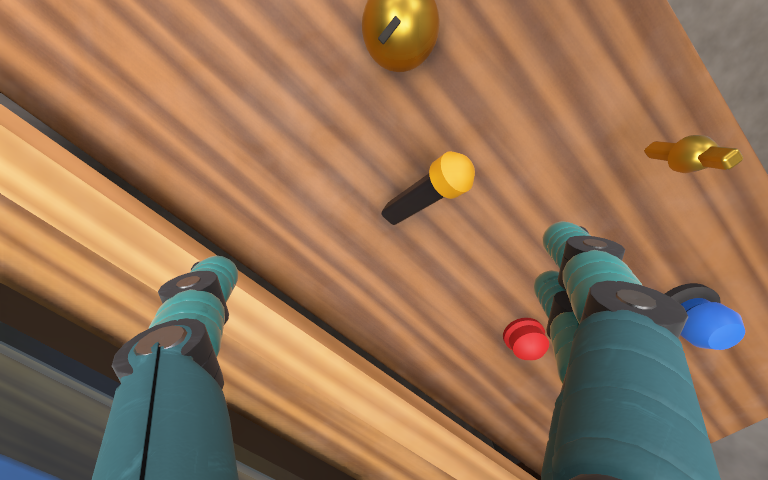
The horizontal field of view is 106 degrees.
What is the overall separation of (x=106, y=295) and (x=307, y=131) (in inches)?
10.83

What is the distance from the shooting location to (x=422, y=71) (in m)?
0.266

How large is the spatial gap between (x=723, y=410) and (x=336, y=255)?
615mm

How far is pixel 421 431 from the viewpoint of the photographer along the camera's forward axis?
36.1 centimetres

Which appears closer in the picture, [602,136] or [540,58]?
[540,58]

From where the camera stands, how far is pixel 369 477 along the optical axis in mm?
425

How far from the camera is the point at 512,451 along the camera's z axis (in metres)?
0.475

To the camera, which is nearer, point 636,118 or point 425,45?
point 425,45

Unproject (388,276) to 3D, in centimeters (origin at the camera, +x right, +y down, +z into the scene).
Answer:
(0.5, 4.4, 35.0)

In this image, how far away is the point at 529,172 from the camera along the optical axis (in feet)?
0.984

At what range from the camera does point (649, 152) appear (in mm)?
251

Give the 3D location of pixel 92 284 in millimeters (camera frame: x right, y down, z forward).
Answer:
(-304, 46, 302)

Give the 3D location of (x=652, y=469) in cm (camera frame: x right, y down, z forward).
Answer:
(3.3, 2.8, 3.5)

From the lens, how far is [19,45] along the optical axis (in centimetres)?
26.3

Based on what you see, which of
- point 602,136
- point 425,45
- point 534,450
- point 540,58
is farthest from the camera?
point 534,450

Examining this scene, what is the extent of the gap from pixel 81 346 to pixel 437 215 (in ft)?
1.305

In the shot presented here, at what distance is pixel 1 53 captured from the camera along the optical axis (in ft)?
0.870

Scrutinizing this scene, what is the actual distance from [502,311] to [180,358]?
0.364m

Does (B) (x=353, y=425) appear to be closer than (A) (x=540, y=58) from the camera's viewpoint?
No

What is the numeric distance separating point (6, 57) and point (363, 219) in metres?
0.360

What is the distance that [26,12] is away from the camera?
25.3 cm

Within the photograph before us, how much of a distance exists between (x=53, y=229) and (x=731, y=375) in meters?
0.836

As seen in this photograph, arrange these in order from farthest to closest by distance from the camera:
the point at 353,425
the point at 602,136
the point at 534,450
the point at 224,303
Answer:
the point at 534,450 → the point at 353,425 → the point at 602,136 → the point at 224,303
